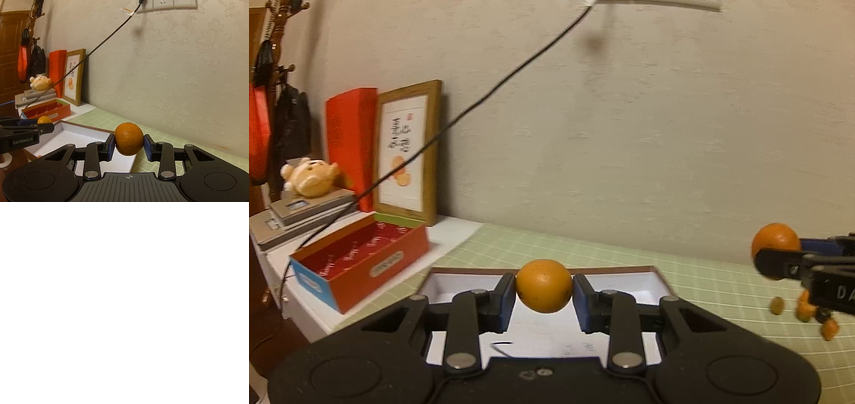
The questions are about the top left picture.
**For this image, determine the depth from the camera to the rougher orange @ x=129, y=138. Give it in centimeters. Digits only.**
12.5

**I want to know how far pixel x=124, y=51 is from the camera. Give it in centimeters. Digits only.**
55.8

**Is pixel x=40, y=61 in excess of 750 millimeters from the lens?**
Yes

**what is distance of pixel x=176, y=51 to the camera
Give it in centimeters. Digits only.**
41.2

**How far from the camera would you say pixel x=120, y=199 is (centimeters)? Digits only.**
4.0

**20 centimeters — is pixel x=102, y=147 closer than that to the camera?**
Yes

